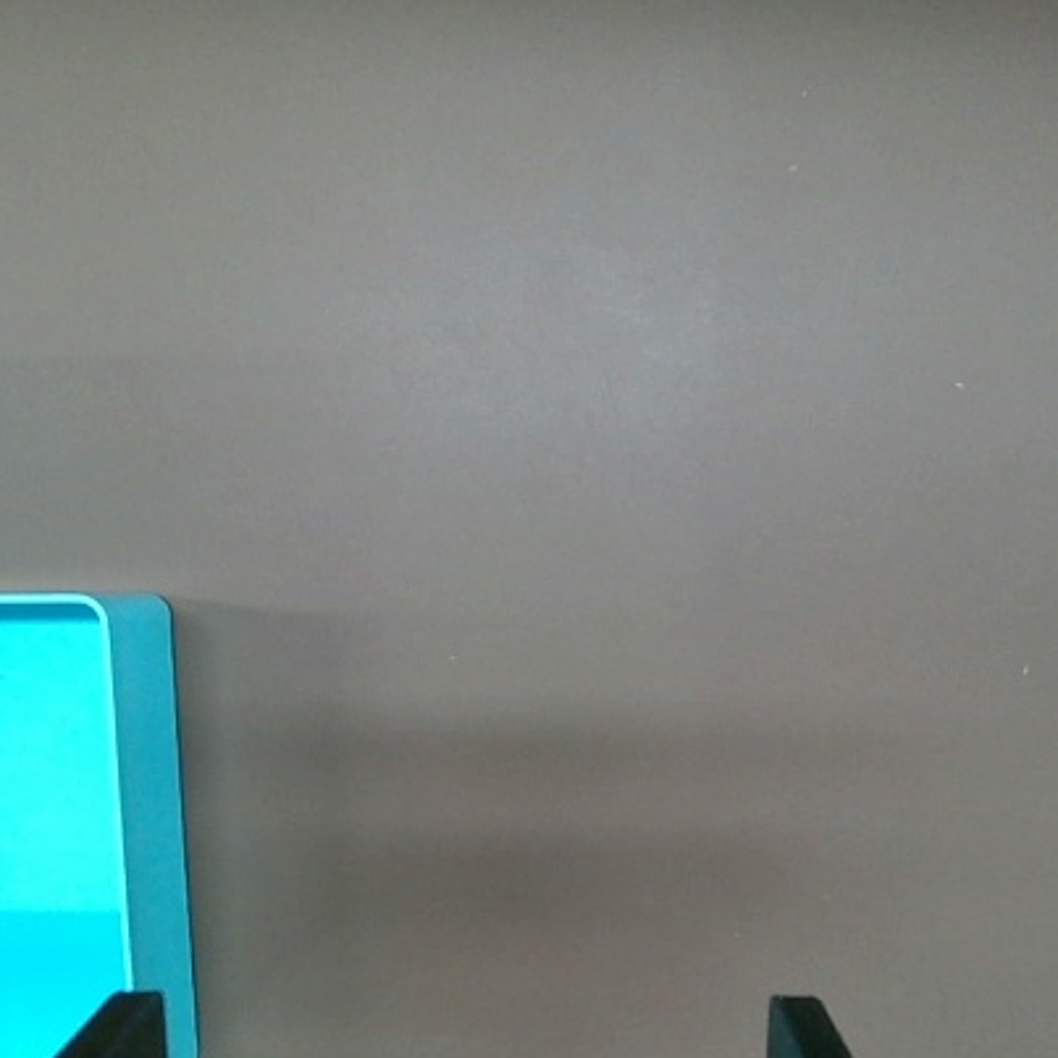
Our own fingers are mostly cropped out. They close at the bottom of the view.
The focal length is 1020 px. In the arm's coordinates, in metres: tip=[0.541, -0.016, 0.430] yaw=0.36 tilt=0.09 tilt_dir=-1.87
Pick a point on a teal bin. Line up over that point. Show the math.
Teal bin: pixel (148, 781)
Going straight down, the gripper lands at: (557, 624)
Error right in the image ≈ -0.226 m
Error up in the image ≈ -0.076 m
Image right, in the arm's axes = (cos(yaw), sin(yaw)) = (cos(0.36), sin(0.36)) = (0.936, 0.352)
Image up, in the arm's axes = (-sin(yaw), cos(yaw)) = (-0.352, 0.936)
Move = error right × image right + error up × image up = -0.226 × (0.936, 0.352) + (-0.076) × (-0.352, 0.936) = (-0.185, -0.151) m
New position = tip + move = (0.541, -0.016) + (-0.185, -0.151) = (0.356, -0.167) m
Length of the move = √((-0.185)² + (-0.151)²) = 0.239 m
Lined up before the move (within 0.02 m)? 0.239 ≥ 0.02, so no
